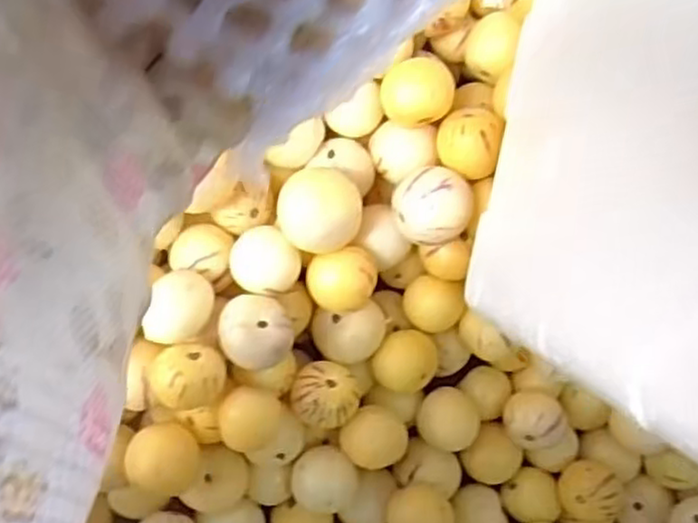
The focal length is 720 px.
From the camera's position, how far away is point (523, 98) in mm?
426

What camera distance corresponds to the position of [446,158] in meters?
0.50

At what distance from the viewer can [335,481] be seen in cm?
51.7

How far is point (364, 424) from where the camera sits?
0.52 meters

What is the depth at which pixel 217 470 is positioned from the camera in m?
0.51

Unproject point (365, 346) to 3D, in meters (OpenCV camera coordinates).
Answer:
(0.012, 0.060, 0.517)

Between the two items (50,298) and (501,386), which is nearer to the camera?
(50,298)

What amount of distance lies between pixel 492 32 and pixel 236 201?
8.40 inches

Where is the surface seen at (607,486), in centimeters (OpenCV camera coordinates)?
(18.9, 16.4, 53.4)

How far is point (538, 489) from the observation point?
1.857 feet

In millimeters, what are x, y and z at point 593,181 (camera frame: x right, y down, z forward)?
(106, -35, 318)

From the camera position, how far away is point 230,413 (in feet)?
1.54

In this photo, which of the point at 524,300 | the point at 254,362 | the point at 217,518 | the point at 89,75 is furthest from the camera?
the point at 217,518

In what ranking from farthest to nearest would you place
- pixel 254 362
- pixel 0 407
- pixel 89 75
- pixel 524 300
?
pixel 254 362 > pixel 524 300 > pixel 89 75 > pixel 0 407

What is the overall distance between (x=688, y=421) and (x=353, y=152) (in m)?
0.34

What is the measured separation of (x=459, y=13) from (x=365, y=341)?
239 mm

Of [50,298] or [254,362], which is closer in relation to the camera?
[50,298]

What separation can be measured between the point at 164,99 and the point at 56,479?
0.188 ft

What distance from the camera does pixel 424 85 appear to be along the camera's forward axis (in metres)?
0.48

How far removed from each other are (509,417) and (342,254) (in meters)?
0.19

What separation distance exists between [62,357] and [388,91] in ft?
1.40

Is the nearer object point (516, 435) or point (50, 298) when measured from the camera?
point (50, 298)

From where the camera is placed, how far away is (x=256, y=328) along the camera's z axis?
0.47 meters
